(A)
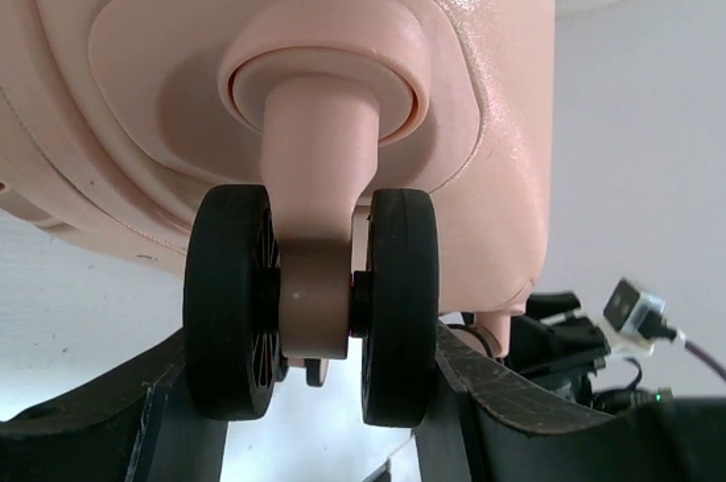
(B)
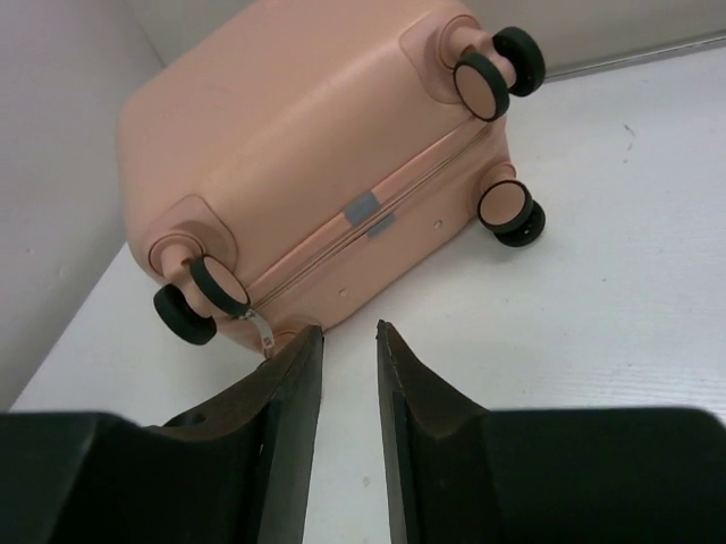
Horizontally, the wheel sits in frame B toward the right.
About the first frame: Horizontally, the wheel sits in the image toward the left.
